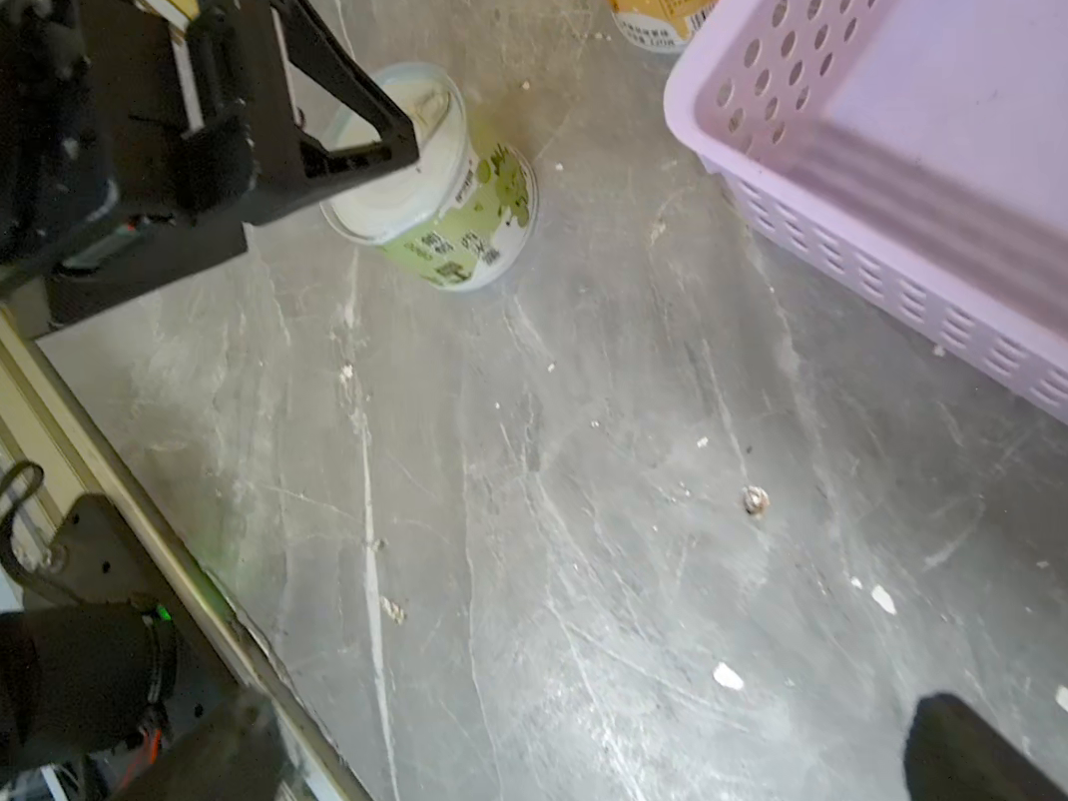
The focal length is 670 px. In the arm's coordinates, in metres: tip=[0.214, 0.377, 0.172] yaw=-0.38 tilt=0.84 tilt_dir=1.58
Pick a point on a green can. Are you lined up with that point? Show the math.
Green can: at (449, 213)
Spot straight below the gripper: (760, 630)
Gap right in the picture ≈ -0.101 m
Gap up in the picture ≈ 0.144 m
Picture right, in the arm's axes = (cos(yaw), sin(yaw)) = (cos(-0.38), sin(-0.38)) = (0.929, -0.371)
Picture up, in the arm's axes = (-sin(yaw), cos(yaw)) = (0.371, 0.929)
Move = gap right × picture right + gap up × picture up = -0.101 × (0.929, -0.371) + 0.144 × (0.371, 0.929) = (-0.040, 0.171) m
Goal = tip + move = (0.214, 0.377) + (-0.040, 0.171) = (0.174, 0.548) m
Length of the move = √((-0.040)² + 0.171²) = 0.176 m
Lined up (within 0.02 m)? 0.176 ≥ 0.02, so no
